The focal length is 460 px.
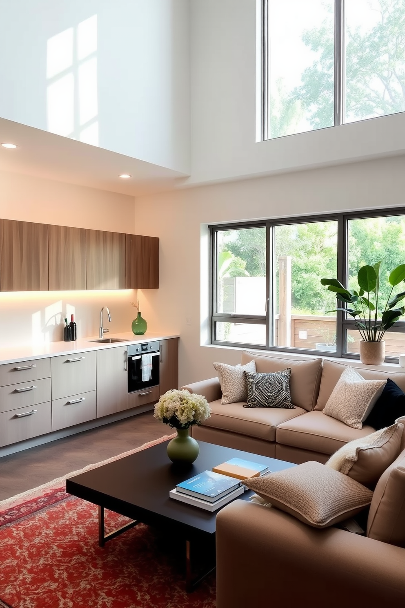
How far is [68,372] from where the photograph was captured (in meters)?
4.39

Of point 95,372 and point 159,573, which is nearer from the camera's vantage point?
point 159,573

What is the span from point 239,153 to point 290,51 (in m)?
1.12

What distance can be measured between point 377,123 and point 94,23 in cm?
261

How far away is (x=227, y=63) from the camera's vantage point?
4.99 meters

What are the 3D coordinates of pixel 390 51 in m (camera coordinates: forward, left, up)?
(4.15, -1.68, 2.26)

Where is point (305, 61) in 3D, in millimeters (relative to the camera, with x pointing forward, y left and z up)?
(4641, -1036, 2422)

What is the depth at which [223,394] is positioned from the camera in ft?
13.1

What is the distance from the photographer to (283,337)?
5.05 m

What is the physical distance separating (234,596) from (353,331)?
10.7ft

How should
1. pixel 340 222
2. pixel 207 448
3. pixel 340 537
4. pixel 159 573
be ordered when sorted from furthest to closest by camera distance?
1. pixel 340 222
2. pixel 207 448
3. pixel 159 573
4. pixel 340 537

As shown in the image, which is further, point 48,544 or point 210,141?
point 210,141

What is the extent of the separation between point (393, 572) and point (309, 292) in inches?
142

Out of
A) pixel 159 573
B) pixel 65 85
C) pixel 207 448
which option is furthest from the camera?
pixel 65 85

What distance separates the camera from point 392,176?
4.10 m

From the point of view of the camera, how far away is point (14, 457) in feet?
13.1

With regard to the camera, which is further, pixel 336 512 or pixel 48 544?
pixel 48 544

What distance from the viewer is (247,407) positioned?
3844 mm

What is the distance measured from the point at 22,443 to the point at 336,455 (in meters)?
3.10

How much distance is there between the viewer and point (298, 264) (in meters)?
4.93

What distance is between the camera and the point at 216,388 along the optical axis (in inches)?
163

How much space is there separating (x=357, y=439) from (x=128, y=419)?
11.6 feet

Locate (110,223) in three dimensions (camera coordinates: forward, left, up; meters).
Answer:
(5.83, 1.15, 1.01)
